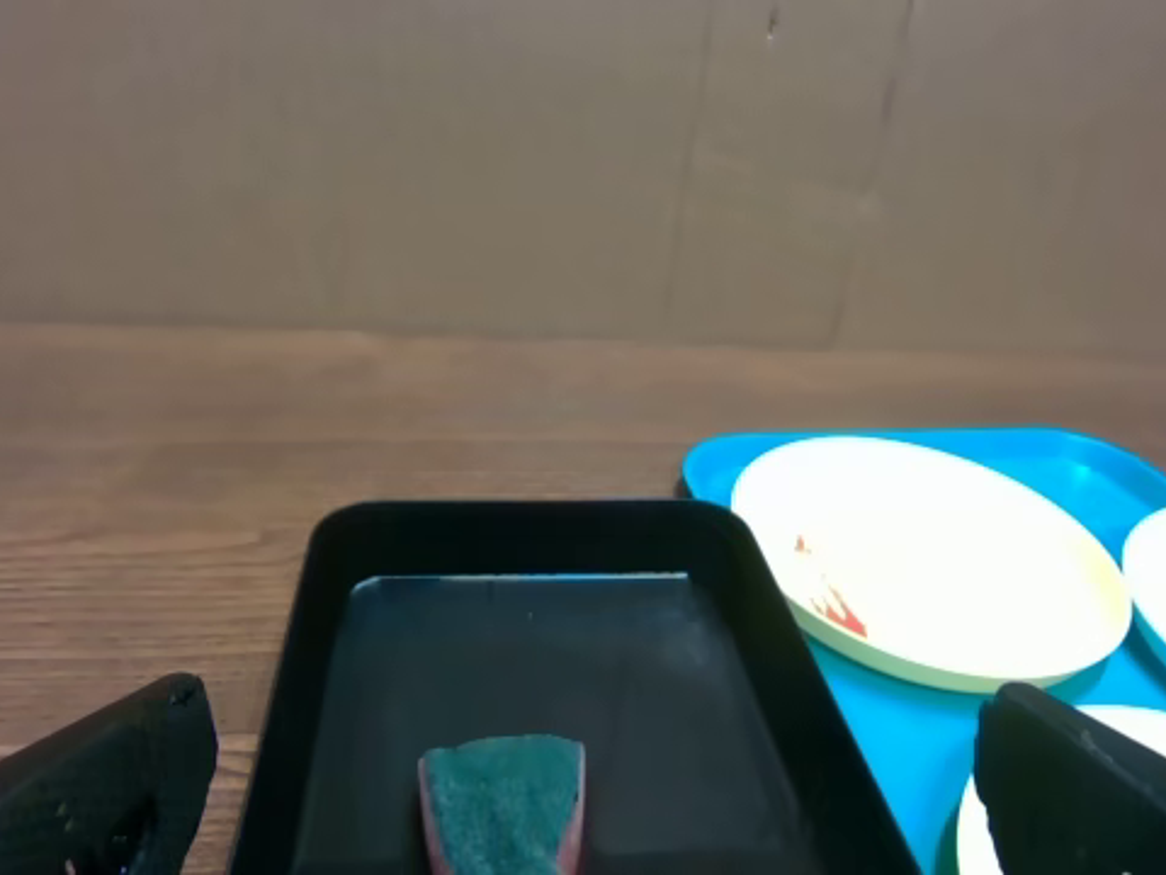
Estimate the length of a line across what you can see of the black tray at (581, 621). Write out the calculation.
Physical size ~ 19.0 cm
Edges: (275, 687), (824, 687)
Apparent size = 824 - 275 = 549 px
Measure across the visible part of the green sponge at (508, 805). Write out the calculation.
Physical size ~ 4.7 cm
Edges: (423, 805), (581, 805)
Apparent size = 581 - 423 = 158 px
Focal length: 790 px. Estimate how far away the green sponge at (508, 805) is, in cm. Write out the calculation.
Depth = focal length * physical size / apparent size = 790 * 4.7 / 158 = 23.5 cm
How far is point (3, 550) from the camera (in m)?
0.355
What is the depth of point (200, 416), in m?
0.472
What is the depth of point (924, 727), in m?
0.314
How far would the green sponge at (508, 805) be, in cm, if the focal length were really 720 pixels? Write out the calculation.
Depth = focal length * physical size / apparent size = 720 * 4.7 / 158 = 21.4 cm
